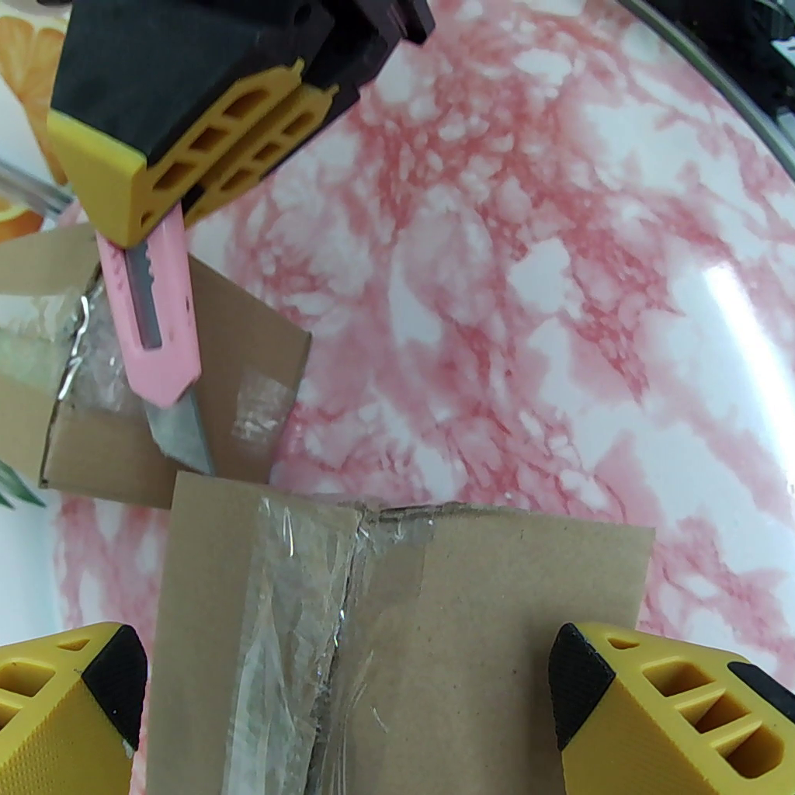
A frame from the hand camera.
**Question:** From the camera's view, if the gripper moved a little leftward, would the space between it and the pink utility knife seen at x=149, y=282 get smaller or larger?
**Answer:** smaller

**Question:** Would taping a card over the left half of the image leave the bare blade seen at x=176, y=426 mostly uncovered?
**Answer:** no

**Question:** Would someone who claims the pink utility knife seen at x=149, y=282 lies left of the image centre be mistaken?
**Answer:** no

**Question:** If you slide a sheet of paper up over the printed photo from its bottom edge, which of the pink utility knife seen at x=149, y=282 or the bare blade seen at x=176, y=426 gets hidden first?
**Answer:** the bare blade

